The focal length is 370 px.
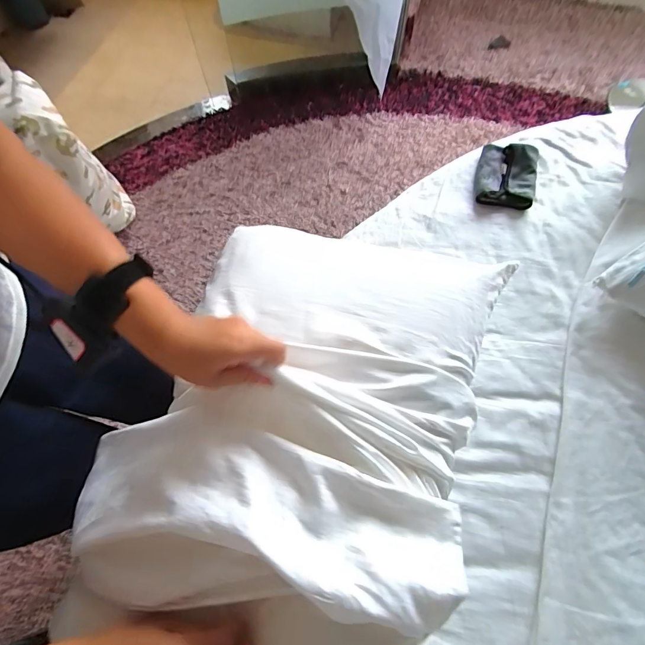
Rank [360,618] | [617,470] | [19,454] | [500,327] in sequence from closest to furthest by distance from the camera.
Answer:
[360,618], [19,454], [617,470], [500,327]

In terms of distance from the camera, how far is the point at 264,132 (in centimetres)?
145.8

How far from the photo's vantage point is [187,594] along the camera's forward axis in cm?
30.4

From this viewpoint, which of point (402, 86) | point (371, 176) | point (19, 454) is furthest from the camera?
point (402, 86)

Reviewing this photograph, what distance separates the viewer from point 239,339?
1.040 ft

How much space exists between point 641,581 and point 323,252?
55.9 cm

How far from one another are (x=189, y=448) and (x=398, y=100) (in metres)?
1.715

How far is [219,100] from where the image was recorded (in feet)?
4.949

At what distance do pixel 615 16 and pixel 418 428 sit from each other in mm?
2764

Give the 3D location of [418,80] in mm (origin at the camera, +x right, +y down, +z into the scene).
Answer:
(430, -1091, 1656)

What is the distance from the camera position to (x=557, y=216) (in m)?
0.706

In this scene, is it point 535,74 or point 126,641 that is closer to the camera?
point 126,641

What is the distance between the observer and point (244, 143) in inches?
56.92

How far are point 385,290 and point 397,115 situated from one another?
56.03 inches

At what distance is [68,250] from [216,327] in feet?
0.444

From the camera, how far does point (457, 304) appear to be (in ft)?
1.445

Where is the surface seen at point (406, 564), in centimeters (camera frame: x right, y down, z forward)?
(6.8, 19.7, 30.0)

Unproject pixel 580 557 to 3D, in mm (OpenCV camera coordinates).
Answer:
(317, 288, 451)

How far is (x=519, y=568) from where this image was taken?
466 millimetres

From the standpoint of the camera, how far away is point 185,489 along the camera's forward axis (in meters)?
0.317

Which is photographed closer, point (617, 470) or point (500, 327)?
point (617, 470)

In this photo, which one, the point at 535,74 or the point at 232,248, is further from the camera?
the point at 535,74

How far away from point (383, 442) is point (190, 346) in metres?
0.193
